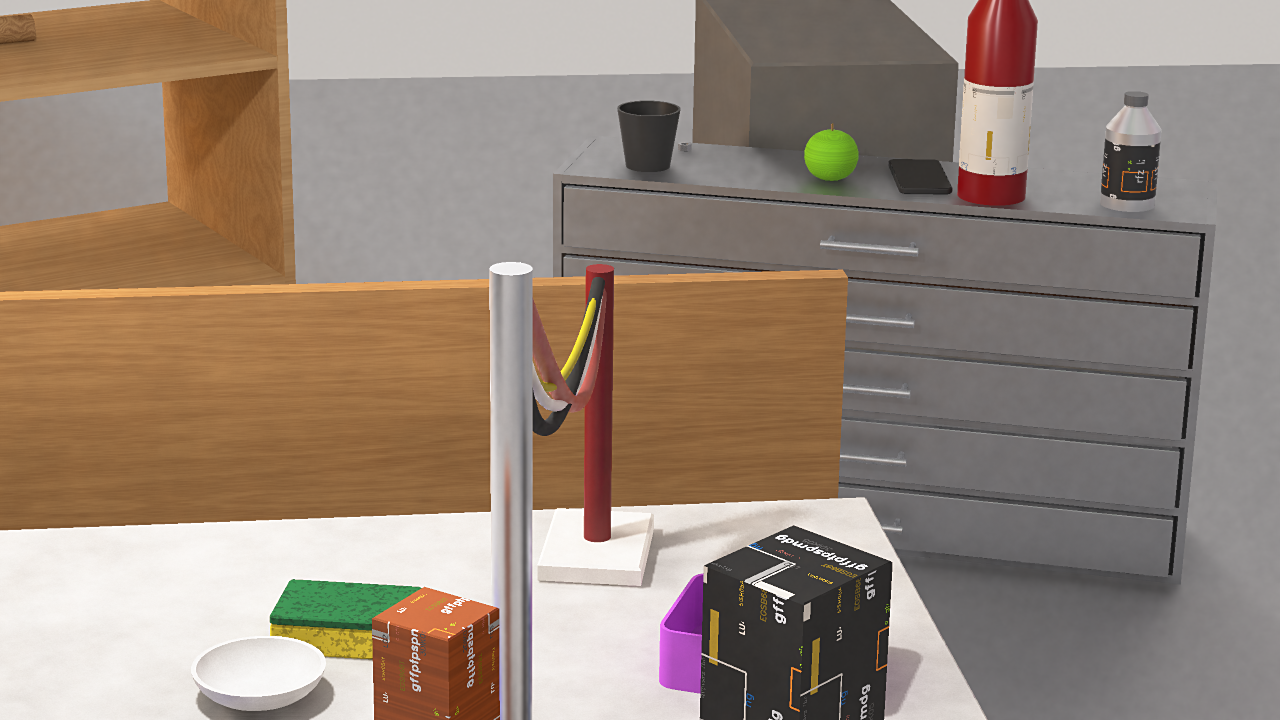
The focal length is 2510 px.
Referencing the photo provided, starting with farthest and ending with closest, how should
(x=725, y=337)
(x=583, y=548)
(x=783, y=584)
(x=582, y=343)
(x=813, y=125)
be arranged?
(x=813, y=125), (x=725, y=337), (x=583, y=548), (x=582, y=343), (x=783, y=584)

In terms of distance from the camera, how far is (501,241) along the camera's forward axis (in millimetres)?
4697

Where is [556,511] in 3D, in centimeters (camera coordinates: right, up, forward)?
(-5.9, -10.7, 177.5)

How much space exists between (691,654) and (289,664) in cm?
25.0

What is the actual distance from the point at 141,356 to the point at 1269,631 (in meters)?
1.787

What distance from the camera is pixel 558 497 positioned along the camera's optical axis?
1.965 meters

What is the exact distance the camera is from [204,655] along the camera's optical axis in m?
1.543

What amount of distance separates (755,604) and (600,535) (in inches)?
19.36

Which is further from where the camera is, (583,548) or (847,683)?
(583,548)

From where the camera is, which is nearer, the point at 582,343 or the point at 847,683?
the point at 847,683

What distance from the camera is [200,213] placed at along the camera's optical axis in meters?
2.550

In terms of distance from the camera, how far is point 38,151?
524.0 centimetres

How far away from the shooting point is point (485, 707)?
3.993 ft

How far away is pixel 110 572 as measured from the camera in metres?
1.702

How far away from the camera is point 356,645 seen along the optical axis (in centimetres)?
158.2

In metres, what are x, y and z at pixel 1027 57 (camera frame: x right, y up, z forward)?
(0.488, 0.381, 3.157)

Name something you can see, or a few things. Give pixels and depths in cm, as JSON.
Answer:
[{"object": "bowl", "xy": [258, 672], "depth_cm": 155.7}]

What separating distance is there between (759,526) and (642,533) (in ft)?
0.322
